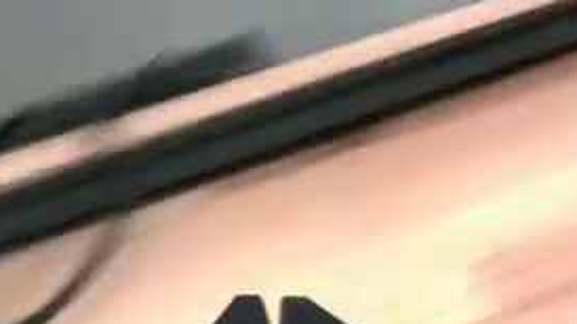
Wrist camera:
What's the 3D distance the spot at pixel (506, 285) to the spot at pixel (70, 1) in m? Leave out the unit.
=> 1.385
What's the 3D distance the spot at pixel (453, 160) to the spot at pixel (354, 127) in m? Leave out the unit.
=> 0.045
What's the 3D distance the spot at pixel (479, 200) to the spot at pixel (230, 156) in m? Leave out the unit.
=> 0.107
Is the spot at pixel (331, 11) or the spot at pixel (453, 160) the nearer one?
=> spot at pixel (453, 160)
